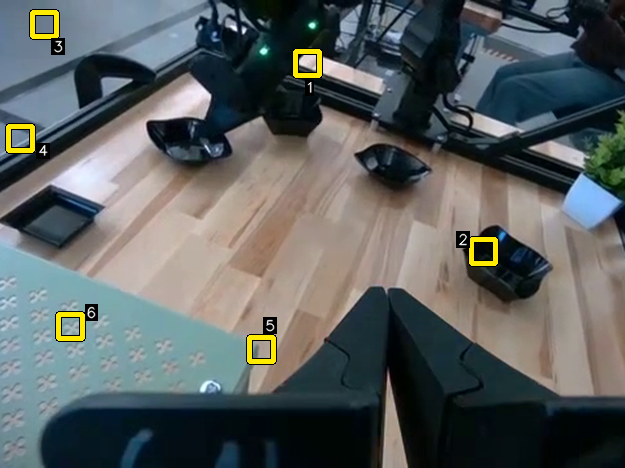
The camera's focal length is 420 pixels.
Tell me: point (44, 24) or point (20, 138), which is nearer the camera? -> point (20, 138)
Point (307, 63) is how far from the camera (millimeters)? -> 793 mm
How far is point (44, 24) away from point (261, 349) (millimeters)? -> 2907 mm
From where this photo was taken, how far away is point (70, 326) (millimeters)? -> 198 mm
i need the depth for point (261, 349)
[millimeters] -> 374 mm
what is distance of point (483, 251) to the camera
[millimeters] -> 476 mm
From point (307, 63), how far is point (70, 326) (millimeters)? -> 702 mm
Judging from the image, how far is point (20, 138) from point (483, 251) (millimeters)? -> 1954 mm
